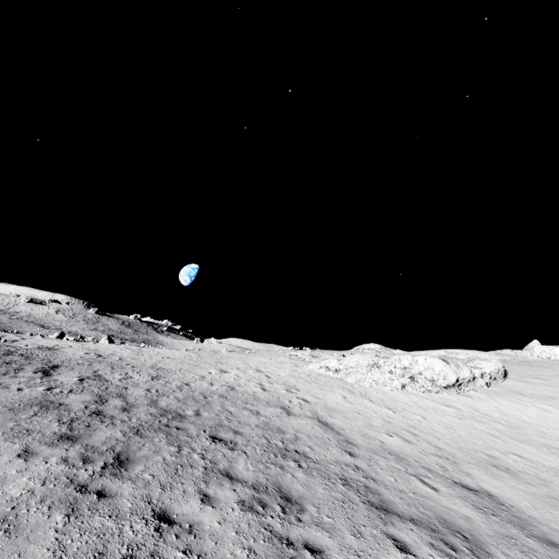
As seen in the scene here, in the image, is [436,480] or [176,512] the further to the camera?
[436,480]

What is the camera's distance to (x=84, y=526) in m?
4.59

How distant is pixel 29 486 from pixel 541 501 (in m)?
13.7

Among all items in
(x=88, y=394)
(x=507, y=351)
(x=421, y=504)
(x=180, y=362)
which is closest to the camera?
(x=421, y=504)

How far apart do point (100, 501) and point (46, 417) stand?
4712 mm

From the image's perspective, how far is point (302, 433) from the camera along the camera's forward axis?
11.1 meters

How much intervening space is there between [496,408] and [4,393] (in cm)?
2450

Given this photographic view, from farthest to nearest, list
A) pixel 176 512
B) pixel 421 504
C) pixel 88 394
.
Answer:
pixel 88 394, pixel 421 504, pixel 176 512

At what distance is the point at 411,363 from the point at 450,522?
14.1 meters

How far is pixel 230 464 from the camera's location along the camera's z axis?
25.2 ft

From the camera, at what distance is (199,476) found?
6.77 meters

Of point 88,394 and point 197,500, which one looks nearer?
point 197,500

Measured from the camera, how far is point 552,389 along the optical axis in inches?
789

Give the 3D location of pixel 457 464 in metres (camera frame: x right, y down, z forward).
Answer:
(6.65, 6.91, 10.46)

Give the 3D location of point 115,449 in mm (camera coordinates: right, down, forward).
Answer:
(-4211, 4369, 7188)

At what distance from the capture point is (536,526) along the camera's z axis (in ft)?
24.5

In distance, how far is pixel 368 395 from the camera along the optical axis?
61.6 feet

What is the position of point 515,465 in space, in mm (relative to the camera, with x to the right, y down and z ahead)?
(9226, 7282, 10914)

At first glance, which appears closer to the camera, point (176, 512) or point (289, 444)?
point (176, 512)

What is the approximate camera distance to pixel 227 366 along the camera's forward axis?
965 inches

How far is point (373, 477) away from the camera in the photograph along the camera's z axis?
8508mm

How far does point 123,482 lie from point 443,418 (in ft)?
52.6

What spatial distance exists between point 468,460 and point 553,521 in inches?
123
